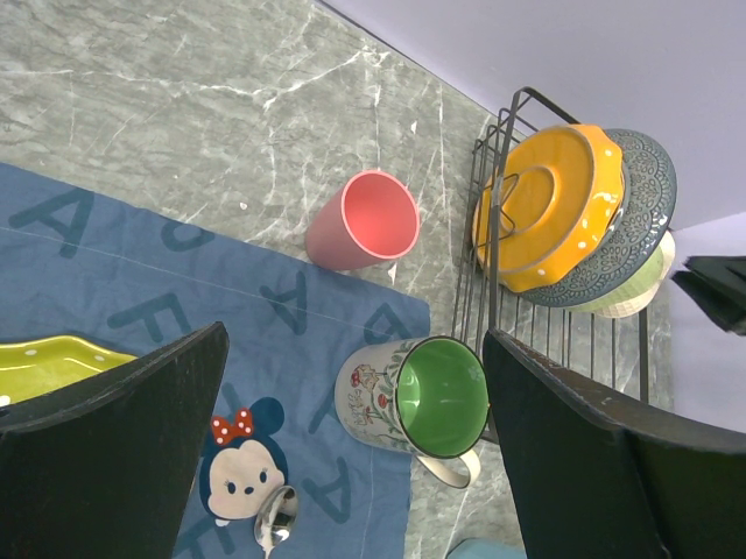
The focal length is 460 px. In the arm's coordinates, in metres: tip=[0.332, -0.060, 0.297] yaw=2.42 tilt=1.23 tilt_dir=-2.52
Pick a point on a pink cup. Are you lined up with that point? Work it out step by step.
Pink cup: at (366, 226)
Spot straight below the gripper: (183, 381)
Gap right in the picture ≈ 0.144 m
Gap up in the picture ≈ 0.153 m
Picture right, in the arm's axes = (cos(yaw), sin(yaw)) = (cos(2.42), sin(2.42)) = (-0.751, 0.661)
Picture up, in the arm's axes = (-sin(yaw), cos(yaw)) = (-0.661, -0.751)
Move = gap right × picture right + gap up × picture up = 0.144 × (-0.751, 0.661) + 0.153 × (-0.661, -0.751) = (-0.209, -0.020) m
New position = tip + move = (0.332, -0.060) + (-0.209, -0.020) = (0.123, -0.080) m
Distance to move = √((-0.209)² + (-0.020)²) = 0.210 m
Lined up (within 0.02 m)? 0.210 ≥ 0.02, so no
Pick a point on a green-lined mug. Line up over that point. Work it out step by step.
Green-lined mug: at (410, 396)
Spot straight below the gripper: (183, 381)
Gap right in the picture ≈ 0.219 m
Gap up in the picture ≈ -0.007 m
Picture right, in the arm's axes = (cos(yaw), sin(yaw)) = (cos(2.42), sin(2.42)) = (-0.751, 0.661)
Picture up, in the arm's axes = (-sin(yaw), cos(yaw)) = (-0.661, -0.751)
Move = gap right × picture right + gap up × picture up = 0.219 × (-0.751, 0.661) + (-0.007) × (-0.661, -0.751) = (-0.160, 0.150) m
New position = tip + move = (0.332, -0.060) + (-0.160, 0.150) = (0.172, 0.090) m
Distance to move = √((-0.160)² + 0.150²) = 0.219 m
Lined up before moving (within 0.02 m)? 0.219 ≥ 0.02, so no
